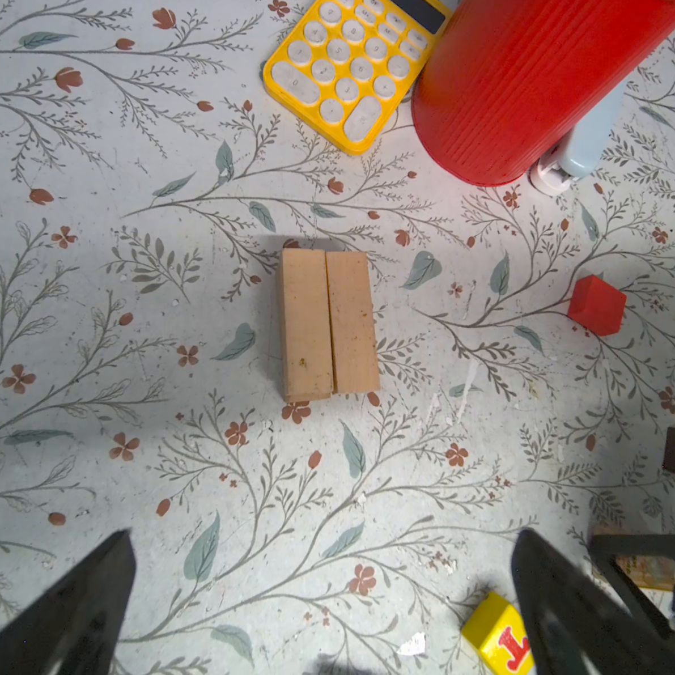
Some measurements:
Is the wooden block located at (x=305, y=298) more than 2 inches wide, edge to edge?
nope
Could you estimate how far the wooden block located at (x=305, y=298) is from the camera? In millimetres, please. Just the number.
209
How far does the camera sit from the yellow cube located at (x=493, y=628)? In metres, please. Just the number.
0.206
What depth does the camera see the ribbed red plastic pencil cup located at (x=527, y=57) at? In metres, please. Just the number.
0.198
